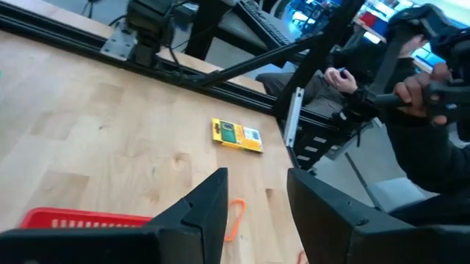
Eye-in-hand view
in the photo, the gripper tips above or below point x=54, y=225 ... above
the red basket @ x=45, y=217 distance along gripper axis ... 8 centimetres
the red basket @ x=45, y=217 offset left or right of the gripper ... left 19 centimetres
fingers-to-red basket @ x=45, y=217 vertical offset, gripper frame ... down 9 centimetres
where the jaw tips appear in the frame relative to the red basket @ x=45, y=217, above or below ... above
